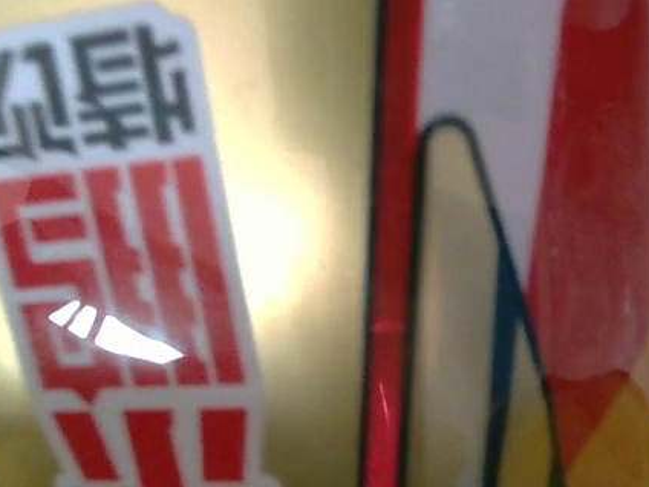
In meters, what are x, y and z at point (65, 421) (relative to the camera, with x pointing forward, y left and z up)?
(0.058, 0.025, -0.017)

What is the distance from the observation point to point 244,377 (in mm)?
57

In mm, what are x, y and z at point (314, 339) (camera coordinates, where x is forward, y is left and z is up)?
(57, 1, -9)

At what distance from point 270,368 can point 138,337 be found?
0.01 meters

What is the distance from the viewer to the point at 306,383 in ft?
0.19

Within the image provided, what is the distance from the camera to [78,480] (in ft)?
0.20

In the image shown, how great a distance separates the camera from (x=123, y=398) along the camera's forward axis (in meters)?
0.06

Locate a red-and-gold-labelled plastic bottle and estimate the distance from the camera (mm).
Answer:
(167,236), 56 mm

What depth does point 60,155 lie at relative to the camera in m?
0.05

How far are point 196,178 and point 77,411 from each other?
0.03 meters

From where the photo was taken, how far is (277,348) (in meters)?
0.06

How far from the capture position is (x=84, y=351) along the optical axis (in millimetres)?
57

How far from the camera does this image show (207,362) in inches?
2.26
